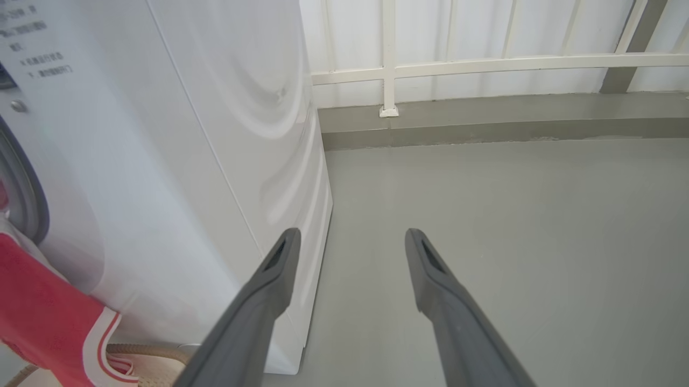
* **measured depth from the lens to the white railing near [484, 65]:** 33.9 inches
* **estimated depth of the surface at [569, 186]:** 26.4 inches
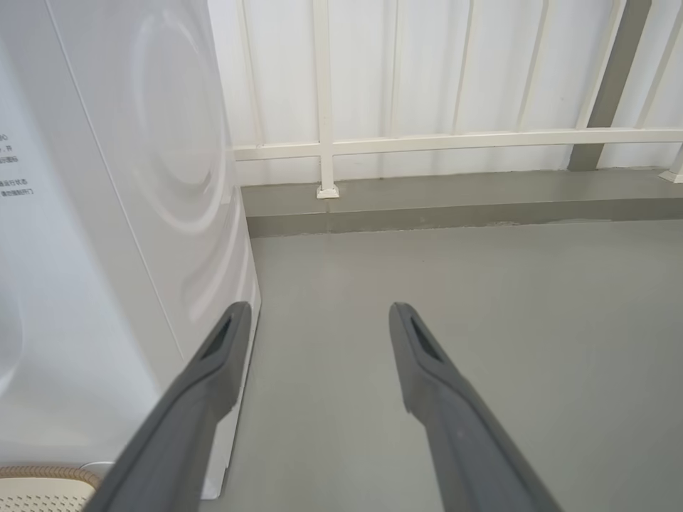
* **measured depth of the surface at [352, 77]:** 40.1 inches
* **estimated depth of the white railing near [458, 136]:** 42.0 inches
